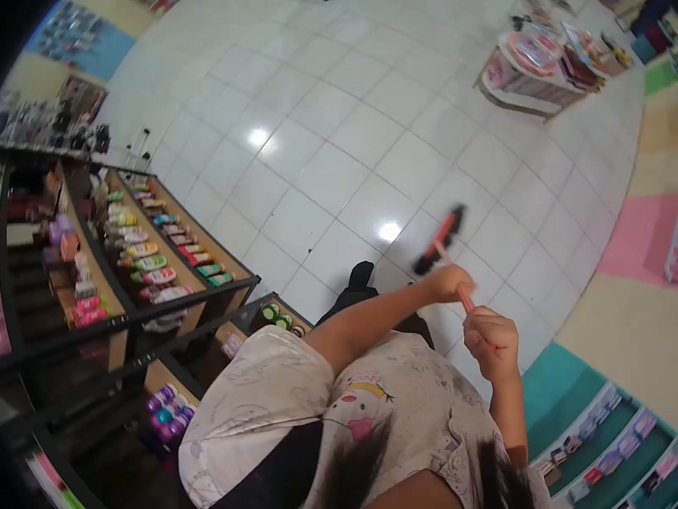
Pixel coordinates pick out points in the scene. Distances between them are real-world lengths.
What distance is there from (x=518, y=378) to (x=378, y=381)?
210 millimetres

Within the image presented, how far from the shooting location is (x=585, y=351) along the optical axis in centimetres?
110.9

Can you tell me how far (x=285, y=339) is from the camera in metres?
0.247

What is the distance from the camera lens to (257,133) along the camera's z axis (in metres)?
1.333

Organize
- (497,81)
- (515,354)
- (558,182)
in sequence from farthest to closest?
(558,182), (497,81), (515,354)

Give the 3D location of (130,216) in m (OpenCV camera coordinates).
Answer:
(-1.058, -0.197, 0.991)

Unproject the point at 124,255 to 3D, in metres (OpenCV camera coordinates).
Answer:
(-0.955, -0.004, 0.865)

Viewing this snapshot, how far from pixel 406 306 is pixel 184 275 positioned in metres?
1.029

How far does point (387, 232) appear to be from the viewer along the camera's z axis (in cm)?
123.4

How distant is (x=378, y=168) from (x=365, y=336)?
3.364 feet

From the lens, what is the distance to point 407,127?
46.89 inches

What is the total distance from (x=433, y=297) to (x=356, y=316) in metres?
0.172

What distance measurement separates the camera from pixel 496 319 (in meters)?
0.262

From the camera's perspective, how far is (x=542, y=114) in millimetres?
974

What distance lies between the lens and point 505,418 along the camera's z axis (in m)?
0.253

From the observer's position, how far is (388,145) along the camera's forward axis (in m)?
1.211

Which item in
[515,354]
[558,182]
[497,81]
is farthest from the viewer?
[558,182]

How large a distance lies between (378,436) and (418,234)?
1.129 meters

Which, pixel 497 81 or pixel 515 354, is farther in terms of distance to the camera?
pixel 497 81

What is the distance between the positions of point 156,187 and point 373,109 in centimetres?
149.8

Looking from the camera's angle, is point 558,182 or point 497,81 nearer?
point 497,81

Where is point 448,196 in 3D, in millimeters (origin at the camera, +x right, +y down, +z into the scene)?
(530, -289, 1180)
